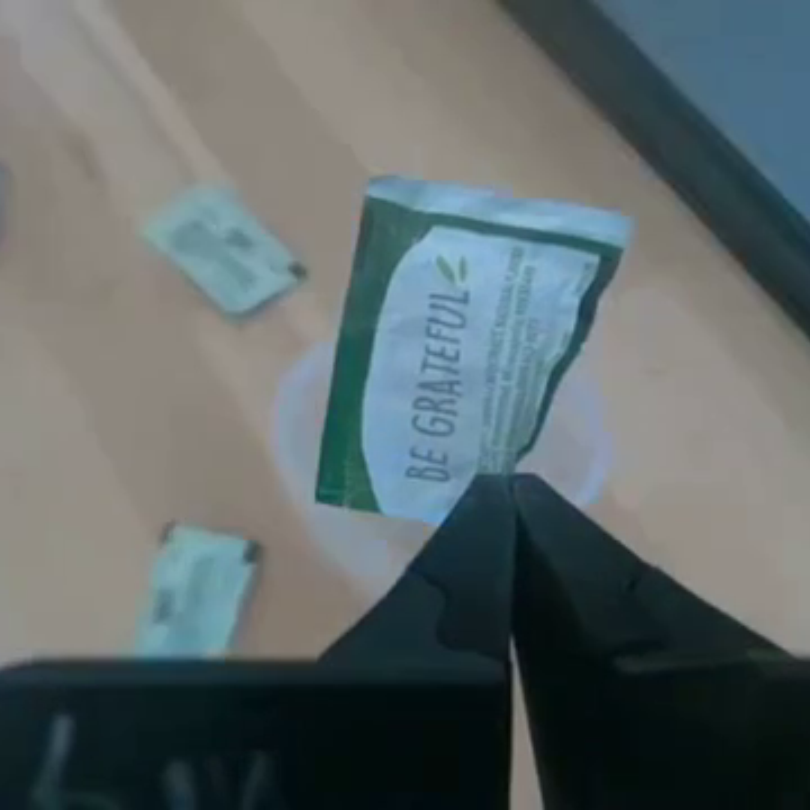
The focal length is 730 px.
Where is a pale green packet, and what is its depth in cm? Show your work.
Position in the image: (484, 268)
Edge pixels: (341, 332), (562, 376)
Size in pixels = √((562 - 341)² + (376 - 332)²) = 225 px
Actual size ≈ 3.2 cm
Depth = focal length · actual size / size in pixels = 730 · 3.2 / 225 = 10.4 cm
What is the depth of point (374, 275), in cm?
10.1
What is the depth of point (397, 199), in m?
0.101
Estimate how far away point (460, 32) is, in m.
0.314
